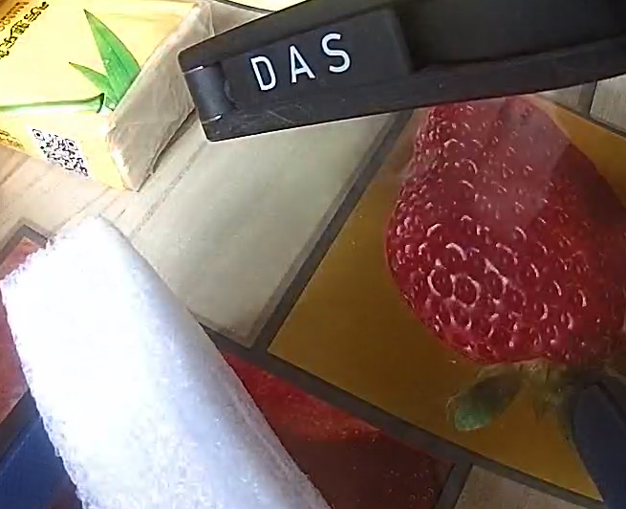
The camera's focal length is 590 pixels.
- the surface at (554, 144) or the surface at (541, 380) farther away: The surface at (554, 144)
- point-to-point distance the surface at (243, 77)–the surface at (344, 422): 6.8 cm
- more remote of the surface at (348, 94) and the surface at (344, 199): The surface at (344, 199)
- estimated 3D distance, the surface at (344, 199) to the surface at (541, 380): 6.3 cm
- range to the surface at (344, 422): 11.4 cm
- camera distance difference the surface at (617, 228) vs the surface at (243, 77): 3.6 cm
